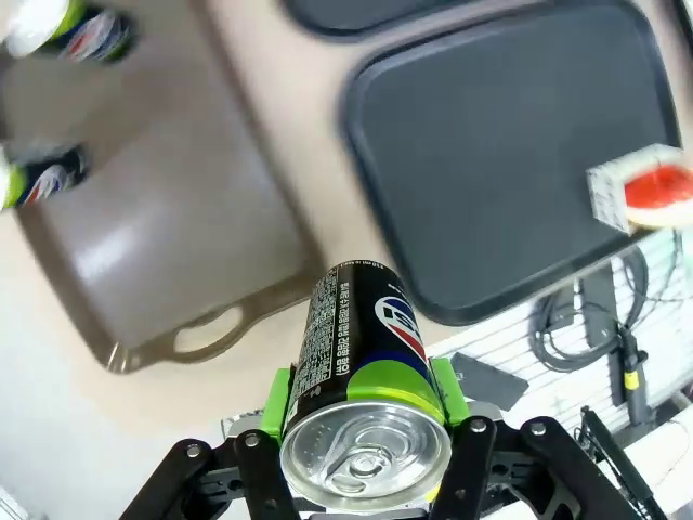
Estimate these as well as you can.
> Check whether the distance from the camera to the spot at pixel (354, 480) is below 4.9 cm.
Nope
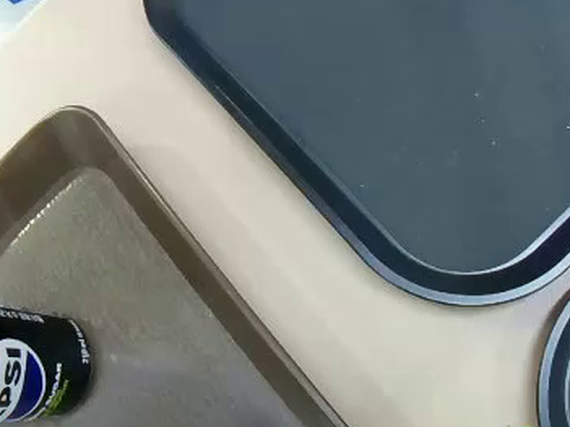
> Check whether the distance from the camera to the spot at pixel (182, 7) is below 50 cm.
Yep
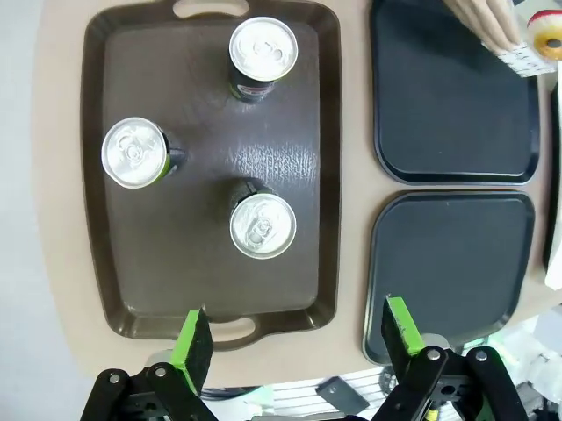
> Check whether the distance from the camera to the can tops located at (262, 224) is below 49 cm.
Yep
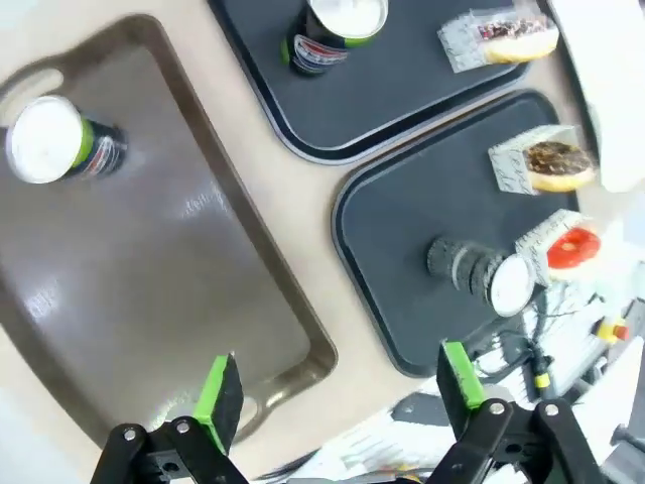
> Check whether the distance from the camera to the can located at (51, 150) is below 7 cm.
Nope
